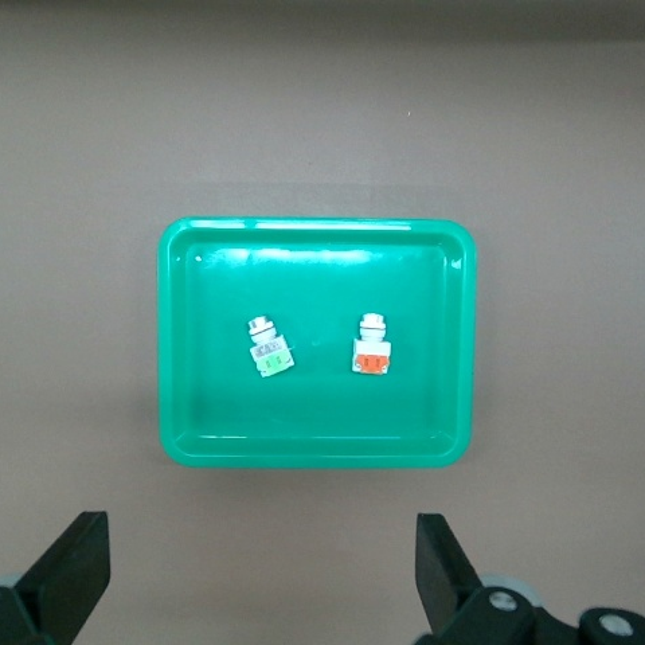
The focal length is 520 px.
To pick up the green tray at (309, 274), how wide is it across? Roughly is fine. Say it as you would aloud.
Thirty-three centimetres.
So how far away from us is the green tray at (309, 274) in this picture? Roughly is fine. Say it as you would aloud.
Fifty-seven centimetres.
